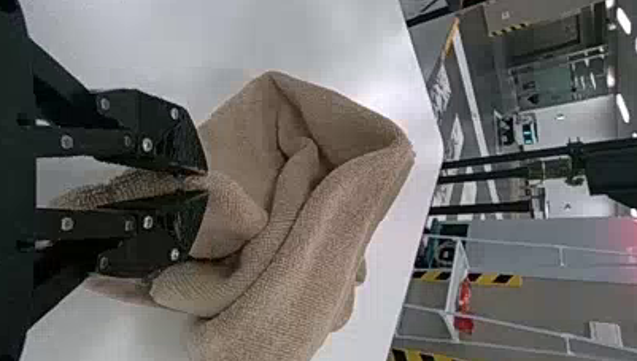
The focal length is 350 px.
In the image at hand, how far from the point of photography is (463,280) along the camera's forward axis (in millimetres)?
2101

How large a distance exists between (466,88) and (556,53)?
256.7 centimetres

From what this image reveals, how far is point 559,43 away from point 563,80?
64.7 centimetres

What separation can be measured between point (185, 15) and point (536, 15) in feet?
21.778

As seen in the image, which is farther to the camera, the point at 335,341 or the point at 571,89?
the point at 571,89

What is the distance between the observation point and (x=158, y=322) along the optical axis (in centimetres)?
24.8

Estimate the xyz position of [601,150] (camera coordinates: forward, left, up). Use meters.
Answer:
(1.781, -1.496, 0.159)

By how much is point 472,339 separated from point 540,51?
6234 millimetres

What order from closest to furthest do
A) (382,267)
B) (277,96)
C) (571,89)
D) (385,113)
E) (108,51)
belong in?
(108,51)
(277,96)
(382,267)
(385,113)
(571,89)

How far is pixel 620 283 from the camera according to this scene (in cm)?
190.5

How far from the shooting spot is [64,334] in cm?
20.0

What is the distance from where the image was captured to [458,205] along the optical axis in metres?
2.261

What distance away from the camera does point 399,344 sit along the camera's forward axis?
218.0 cm

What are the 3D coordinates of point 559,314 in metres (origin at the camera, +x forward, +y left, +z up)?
(1.914, -1.372, -0.759)

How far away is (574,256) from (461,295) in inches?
31.59

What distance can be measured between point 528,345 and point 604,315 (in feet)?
1.438

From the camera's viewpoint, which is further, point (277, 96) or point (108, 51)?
point (277, 96)

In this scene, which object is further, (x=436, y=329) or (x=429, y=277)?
(x=429, y=277)

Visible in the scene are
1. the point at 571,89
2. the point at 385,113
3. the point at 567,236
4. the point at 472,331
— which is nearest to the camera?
the point at 385,113

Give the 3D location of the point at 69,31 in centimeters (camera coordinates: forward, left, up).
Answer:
(22.4, 16.1, 9.7)

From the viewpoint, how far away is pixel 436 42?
154.14 inches

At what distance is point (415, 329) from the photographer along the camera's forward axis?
2183 mm

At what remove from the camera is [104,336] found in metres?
0.216
